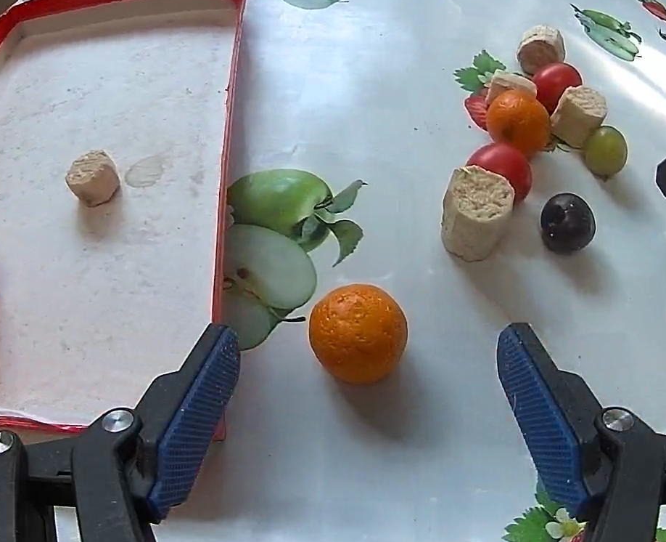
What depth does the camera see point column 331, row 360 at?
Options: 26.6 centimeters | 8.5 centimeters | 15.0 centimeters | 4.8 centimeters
15.0 centimeters
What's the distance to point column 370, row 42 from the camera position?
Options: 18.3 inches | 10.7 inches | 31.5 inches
10.7 inches
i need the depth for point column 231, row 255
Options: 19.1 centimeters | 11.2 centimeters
19.1 centimeters
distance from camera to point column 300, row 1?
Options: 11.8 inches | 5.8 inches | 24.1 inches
11.8 inches
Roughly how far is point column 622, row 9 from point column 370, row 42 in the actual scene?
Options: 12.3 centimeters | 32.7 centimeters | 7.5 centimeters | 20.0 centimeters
32.7 centimeters
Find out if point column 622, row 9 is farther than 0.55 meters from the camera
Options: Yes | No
No
